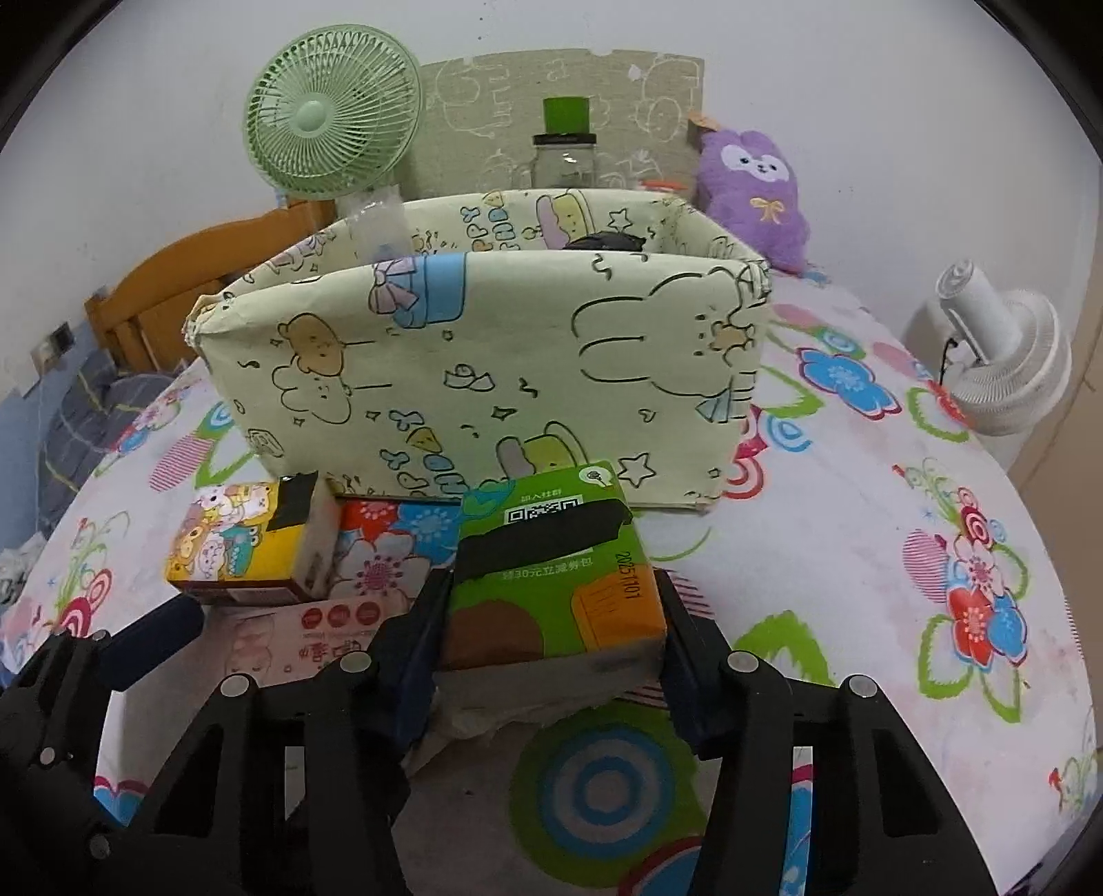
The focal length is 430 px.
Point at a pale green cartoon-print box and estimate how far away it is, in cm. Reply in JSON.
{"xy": [483, 359], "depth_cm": 11.5}
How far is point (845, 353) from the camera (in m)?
0.256
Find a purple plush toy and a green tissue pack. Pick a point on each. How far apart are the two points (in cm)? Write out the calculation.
Purple plush toy: at (752, 187), depth: about 36.6 cm
Green tissue pack: at (552, 552), depth: about 10.7 cm
Offset in the image plane: about 42.1 cm
Depth offset = 36.6 - 10.7 = 25.9 cm
Total distance = sqrt(offset in the image plane^2 + depth offset^2) = sqrt(42.1^2 + 25.9^2) = 49.4 cm
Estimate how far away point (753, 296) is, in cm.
9.4
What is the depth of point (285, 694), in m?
0.066
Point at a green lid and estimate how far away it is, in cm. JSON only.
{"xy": [565, 115], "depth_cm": 33.5}
